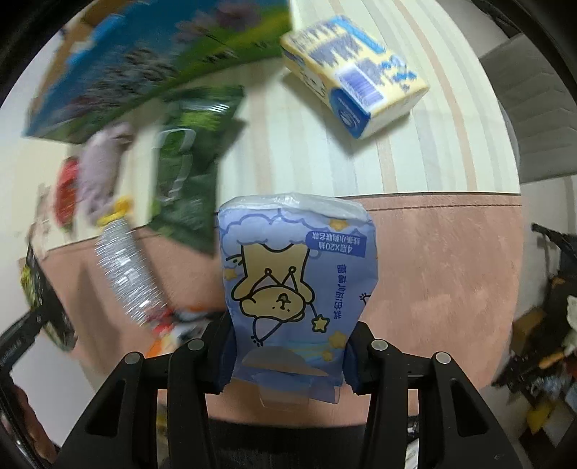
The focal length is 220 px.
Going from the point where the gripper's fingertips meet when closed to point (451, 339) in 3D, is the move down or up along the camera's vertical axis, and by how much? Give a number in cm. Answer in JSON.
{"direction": "down", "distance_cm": 2.8}

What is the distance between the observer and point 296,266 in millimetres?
72

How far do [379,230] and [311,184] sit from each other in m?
0.04

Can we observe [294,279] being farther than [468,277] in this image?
No

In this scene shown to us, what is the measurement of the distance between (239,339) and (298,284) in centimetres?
3.8

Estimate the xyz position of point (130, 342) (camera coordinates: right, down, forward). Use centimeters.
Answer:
(-13.7, 8.6, 14.3)

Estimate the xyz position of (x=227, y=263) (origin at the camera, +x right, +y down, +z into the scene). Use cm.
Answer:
(-2.1, 0.7, 7.4)

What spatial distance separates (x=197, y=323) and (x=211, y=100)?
0.455 feet

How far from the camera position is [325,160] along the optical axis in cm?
11.5

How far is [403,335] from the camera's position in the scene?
11.4cm

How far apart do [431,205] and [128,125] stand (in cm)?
22.2

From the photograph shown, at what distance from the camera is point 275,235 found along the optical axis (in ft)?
0.23

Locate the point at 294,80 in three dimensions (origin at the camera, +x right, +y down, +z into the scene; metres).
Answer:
(0.004, -0.102, 0.112)

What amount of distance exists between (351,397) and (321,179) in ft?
0.47

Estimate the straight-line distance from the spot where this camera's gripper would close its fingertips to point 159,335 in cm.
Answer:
9.8

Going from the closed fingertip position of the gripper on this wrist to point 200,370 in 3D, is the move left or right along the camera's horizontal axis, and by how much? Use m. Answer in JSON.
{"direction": "left", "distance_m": 0.031}

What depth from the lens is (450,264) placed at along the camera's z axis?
0.11 meters

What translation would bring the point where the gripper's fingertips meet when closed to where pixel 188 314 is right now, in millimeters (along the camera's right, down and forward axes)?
(-67, 10, 2)

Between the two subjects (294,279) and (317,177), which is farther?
(317,177)

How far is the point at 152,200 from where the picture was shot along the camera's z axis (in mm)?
126

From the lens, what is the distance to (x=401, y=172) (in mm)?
110

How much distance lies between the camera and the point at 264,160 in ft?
0.39

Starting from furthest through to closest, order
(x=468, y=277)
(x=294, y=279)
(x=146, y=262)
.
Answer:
(x=146, y=262) > (x=468, y=277) > (x=294, y=279)

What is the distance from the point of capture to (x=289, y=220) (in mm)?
67

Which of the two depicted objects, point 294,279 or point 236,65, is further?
point 236,65

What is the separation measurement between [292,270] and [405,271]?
76mm

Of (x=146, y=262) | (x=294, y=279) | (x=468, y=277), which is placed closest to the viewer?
(x=294, y=279)
